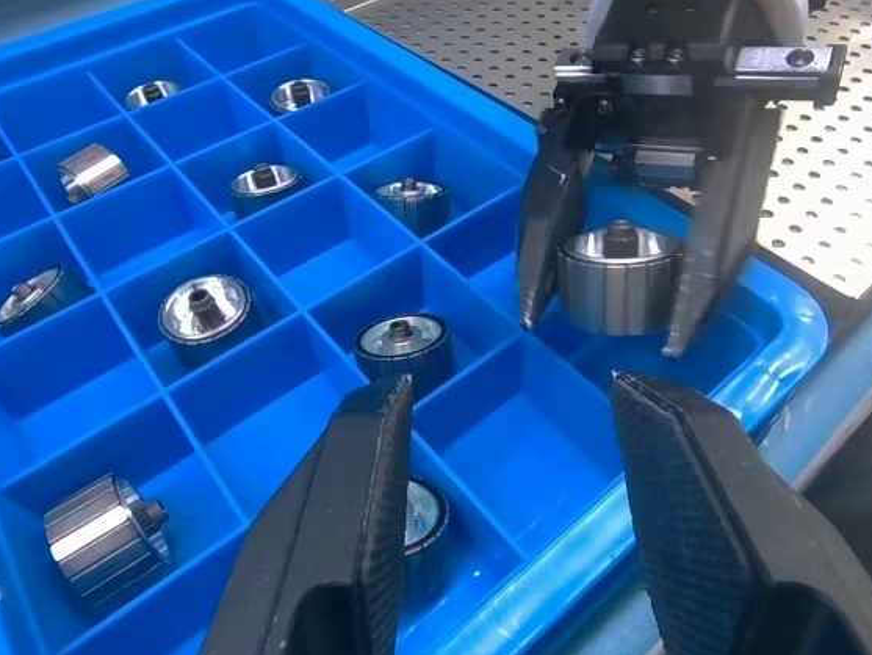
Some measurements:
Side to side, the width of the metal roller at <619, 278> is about 3.2 centimeters.
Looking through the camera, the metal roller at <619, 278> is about 16.3 centimeters away.
